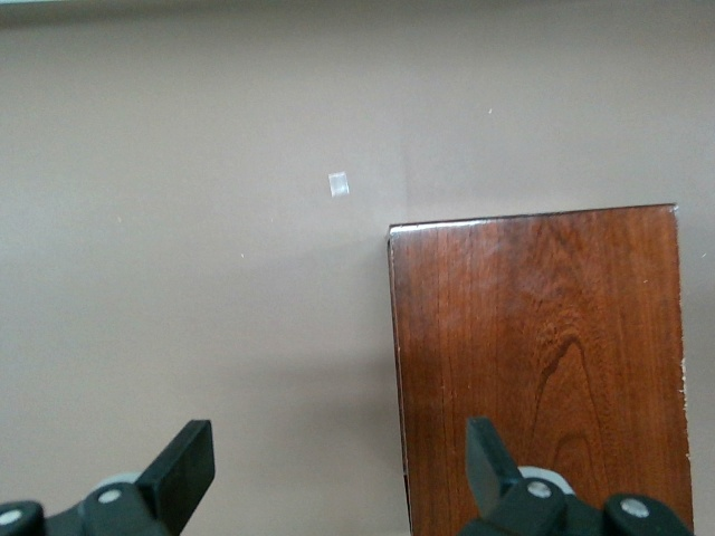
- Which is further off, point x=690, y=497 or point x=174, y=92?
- point x=174, y=92
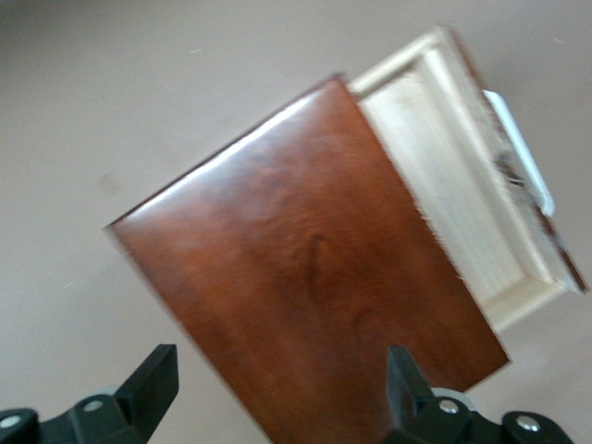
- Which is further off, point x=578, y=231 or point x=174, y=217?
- point x=578, y=231
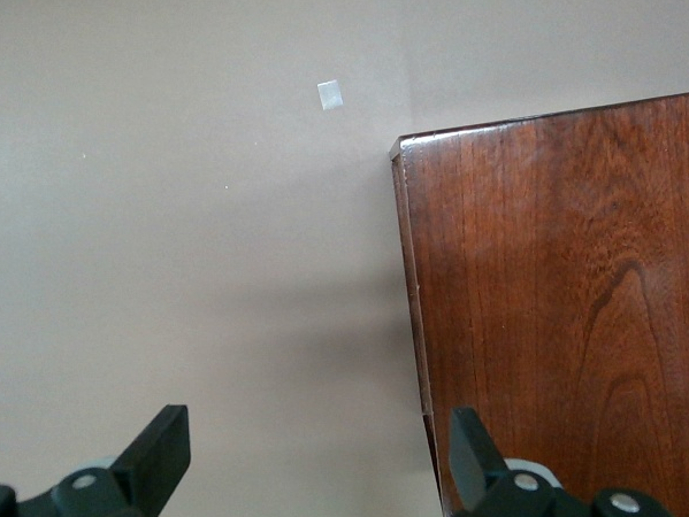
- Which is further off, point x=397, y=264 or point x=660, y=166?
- point x=397, y=264
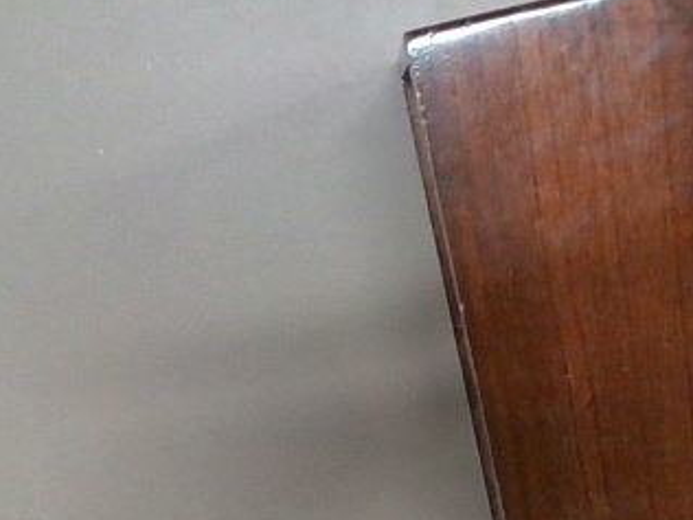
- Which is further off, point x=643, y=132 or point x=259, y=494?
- point x=259, y=494
